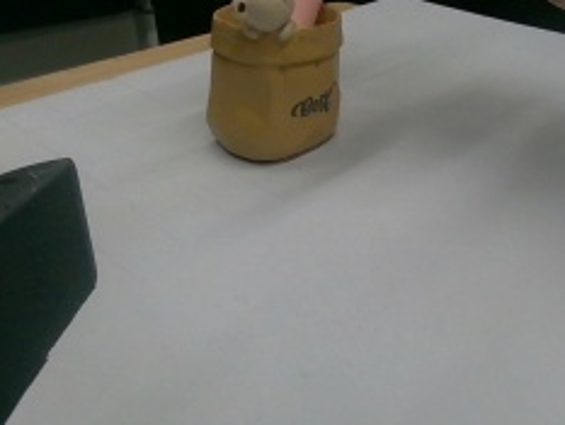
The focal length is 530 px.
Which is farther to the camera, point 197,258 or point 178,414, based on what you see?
point 197,258

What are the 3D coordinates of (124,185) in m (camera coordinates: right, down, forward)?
(-0.088, -0.015, 0.303)

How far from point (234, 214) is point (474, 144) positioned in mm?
169

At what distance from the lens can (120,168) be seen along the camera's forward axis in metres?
0.319

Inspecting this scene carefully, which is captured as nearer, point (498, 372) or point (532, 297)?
point (498, 372)

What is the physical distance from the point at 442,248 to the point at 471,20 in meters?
0.436

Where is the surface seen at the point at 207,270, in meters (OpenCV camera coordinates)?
(-0.033, 0.026, 0.241)

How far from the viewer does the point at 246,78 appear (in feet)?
0.966

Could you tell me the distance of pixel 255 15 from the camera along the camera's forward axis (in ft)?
0.870

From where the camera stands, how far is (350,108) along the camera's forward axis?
38.9 centimetres

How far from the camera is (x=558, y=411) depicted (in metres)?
0.174

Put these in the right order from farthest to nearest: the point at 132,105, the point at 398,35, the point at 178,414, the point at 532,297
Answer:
the point at 398,35 > the point at 132,105 > the point at 532,297 > the point at 178,414

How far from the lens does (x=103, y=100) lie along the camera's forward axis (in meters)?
0.405

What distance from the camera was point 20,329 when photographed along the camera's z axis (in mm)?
75

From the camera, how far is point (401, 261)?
0.796 feet

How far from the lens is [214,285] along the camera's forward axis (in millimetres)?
233

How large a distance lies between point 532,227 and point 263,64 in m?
0.167

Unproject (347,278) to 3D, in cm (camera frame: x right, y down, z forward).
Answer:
(3.0, 2.9, 23.4)

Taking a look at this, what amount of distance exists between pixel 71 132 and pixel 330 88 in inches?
6.92

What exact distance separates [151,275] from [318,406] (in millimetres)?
99

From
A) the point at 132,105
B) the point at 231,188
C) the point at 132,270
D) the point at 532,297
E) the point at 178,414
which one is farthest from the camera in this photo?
the point at 132,105

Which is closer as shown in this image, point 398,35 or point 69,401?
point 69,401

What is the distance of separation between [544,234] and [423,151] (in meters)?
0.098
